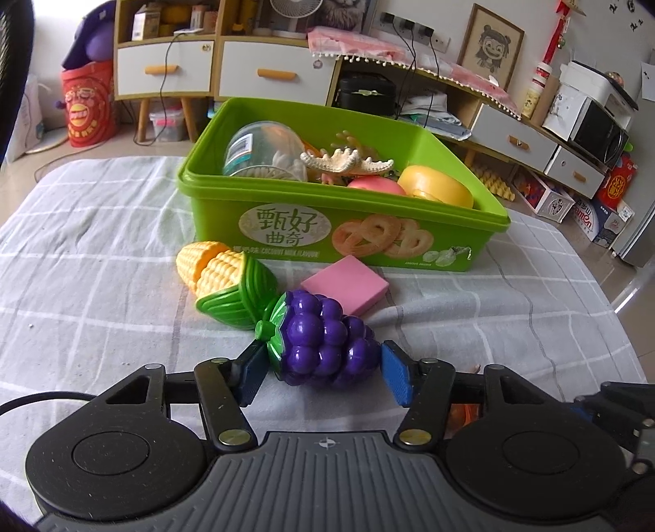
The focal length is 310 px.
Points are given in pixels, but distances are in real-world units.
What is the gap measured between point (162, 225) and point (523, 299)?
12.80 inches

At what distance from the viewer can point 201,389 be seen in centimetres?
8.2

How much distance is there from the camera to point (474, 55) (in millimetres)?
945

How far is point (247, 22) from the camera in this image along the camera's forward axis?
79.5cm

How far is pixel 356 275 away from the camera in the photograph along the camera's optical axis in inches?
8.13

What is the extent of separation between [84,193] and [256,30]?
0.999m

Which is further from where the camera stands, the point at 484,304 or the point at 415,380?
the point at 484,304

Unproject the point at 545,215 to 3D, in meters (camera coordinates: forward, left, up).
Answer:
(1.244, -1.115, 0.310)

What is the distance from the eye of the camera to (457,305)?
8.38 inches

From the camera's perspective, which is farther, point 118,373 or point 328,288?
point 328,288

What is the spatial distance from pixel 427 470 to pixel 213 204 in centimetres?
17.5

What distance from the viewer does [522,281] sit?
10.72 inches

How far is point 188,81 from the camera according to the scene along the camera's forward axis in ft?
2.535

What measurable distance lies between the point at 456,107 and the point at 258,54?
77.3 cm

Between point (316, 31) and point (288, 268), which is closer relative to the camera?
point (288, 268)

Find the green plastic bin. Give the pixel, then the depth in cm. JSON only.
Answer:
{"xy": [344, 246], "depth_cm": 21.7}

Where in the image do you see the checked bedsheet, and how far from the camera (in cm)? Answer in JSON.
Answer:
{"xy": [102, 287], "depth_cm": 17.0}

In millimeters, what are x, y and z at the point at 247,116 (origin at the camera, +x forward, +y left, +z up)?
(307, 90, 182)

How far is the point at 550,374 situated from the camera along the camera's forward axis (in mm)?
194
